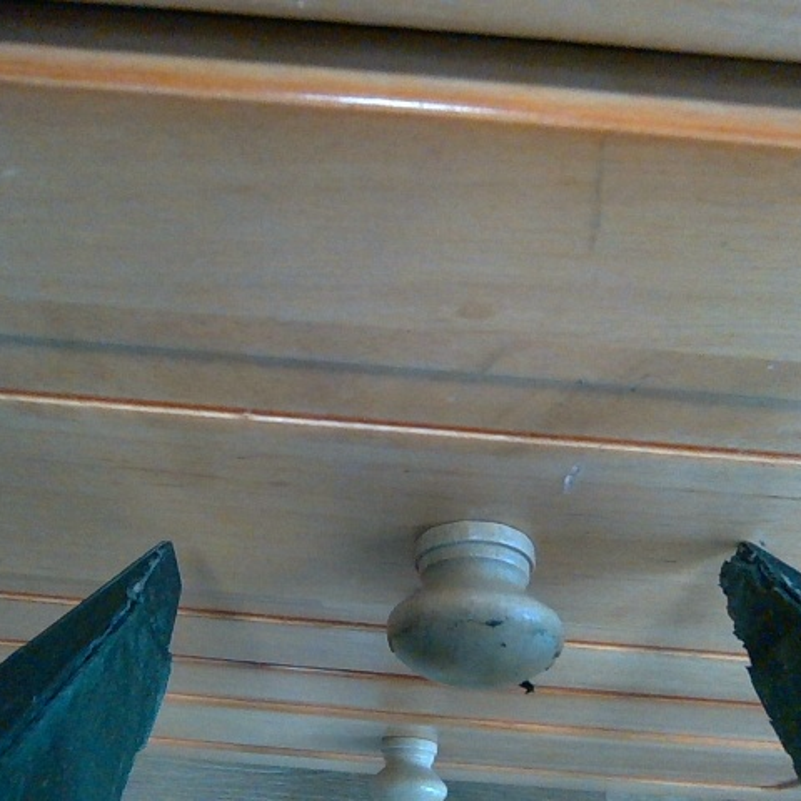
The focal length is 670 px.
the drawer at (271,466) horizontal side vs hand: left
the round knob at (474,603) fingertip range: 1.4 cm
